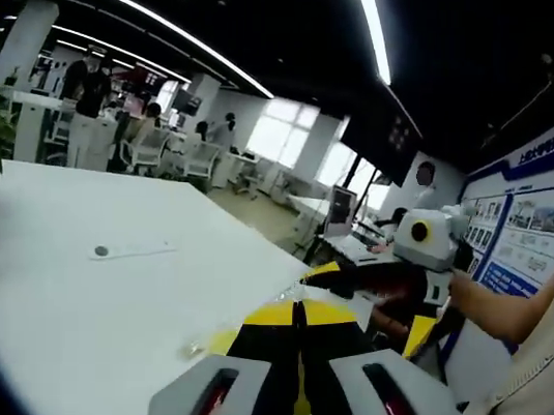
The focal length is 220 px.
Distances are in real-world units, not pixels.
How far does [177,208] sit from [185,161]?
2.246m

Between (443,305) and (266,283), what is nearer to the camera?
(443,305)

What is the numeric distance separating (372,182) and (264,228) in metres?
2.011

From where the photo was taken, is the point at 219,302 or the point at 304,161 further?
the point at 304,161

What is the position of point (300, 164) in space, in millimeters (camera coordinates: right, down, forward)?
(569, -1051, 5212)

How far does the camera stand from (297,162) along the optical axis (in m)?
5.244

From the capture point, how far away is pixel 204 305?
44.0 centimetres

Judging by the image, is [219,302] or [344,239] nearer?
[219,302]

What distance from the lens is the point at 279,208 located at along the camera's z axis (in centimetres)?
498.9

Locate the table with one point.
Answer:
(66, 301)

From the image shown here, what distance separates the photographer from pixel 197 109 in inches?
135.50

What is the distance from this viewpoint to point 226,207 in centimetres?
361.3

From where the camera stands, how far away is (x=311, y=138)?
202.62 inches

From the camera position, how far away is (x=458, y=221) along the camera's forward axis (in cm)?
18.2

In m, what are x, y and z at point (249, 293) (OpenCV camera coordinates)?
(-0.078, 0.230, 0.555)

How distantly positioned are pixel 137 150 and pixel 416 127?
280.8 cm

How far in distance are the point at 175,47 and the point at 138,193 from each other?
5477 millimetres

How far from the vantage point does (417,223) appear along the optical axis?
0.201 m
